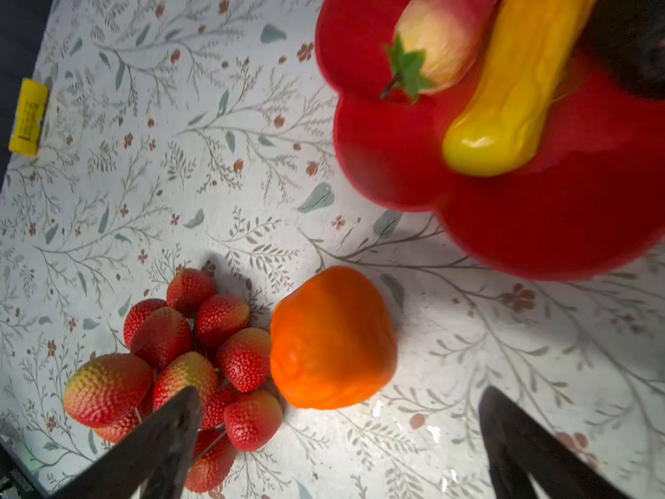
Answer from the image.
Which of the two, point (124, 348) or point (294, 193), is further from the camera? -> Point (124, 348).
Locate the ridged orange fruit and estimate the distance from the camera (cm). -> (331, 337), 13.4 cm
